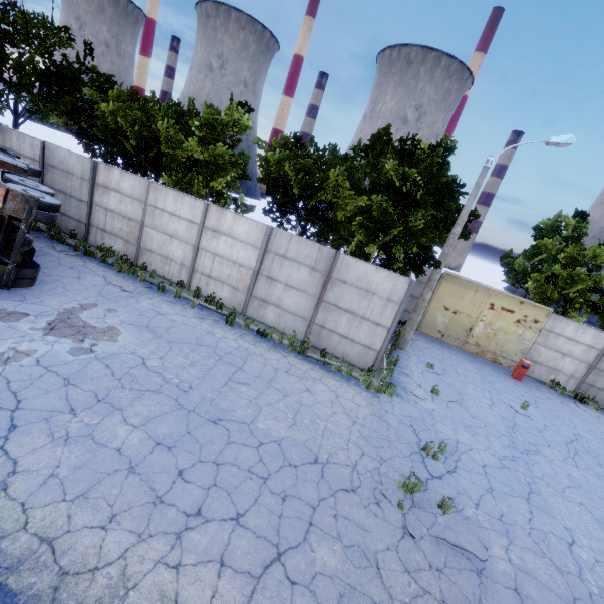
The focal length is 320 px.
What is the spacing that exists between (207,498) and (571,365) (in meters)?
20.0

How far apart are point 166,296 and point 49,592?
953cm

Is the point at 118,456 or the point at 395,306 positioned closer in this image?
the point at 118,456

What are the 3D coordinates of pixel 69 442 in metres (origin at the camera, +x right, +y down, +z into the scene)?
(-3.98, 2.41, 5.47)

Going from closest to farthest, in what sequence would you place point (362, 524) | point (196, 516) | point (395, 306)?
point (196, 516), point (362, 524), point (395, 306)

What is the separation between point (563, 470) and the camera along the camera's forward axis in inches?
396

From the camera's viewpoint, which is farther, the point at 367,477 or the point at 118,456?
the point at 367,477

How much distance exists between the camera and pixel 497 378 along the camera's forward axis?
16.1m

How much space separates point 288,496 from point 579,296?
90.2 ft

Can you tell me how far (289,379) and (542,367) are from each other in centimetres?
1593

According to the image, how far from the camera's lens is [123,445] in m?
5.77

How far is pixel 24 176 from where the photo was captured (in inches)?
406

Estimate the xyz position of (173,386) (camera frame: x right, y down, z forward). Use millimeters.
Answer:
(-3081, 2027, 7655)

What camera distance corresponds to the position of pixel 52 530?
4261 millimetres

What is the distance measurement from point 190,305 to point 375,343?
274 inches

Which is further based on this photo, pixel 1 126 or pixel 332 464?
pixel 1 126

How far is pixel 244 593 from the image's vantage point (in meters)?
4.33

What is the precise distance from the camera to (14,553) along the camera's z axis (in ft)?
12.9

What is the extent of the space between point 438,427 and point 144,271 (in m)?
12.9

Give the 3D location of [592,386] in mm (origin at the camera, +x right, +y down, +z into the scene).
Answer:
(15462, 4517, 17269)

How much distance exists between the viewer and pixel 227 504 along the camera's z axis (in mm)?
5407

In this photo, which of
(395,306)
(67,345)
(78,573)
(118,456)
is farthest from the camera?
(395,306)

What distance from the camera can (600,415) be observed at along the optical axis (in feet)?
52.6
